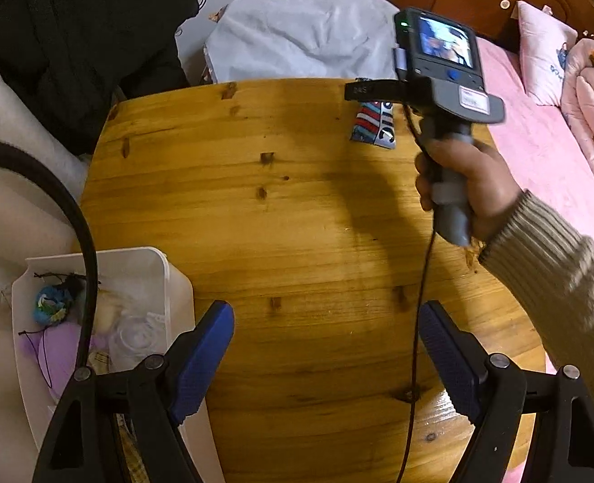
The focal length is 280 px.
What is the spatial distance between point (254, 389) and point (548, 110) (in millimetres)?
1057

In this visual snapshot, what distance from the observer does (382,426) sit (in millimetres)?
241

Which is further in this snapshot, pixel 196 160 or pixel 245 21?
pixel 245 21

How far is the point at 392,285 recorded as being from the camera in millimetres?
289

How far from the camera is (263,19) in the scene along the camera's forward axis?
0.461m

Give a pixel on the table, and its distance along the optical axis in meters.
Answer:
(277, 222), 0.309 meters

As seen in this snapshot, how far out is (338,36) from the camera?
1.527ft

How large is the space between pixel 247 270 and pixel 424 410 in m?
0.254

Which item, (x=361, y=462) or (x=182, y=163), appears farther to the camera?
(x=182, y=163)

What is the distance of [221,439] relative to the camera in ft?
0.771

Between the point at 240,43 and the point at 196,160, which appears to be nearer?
the point at 196,160

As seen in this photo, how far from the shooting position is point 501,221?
0.164 m

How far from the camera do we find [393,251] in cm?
30.0

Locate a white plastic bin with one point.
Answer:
[168, 272]

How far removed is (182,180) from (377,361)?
310 mm

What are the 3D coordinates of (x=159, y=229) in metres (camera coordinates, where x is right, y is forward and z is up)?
(-0.166, 0.303, 0.013)

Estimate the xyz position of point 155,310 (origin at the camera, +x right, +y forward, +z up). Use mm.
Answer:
(-148, 255, -71)

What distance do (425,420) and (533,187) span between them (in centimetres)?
56.0

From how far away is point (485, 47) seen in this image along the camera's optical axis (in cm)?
58.4
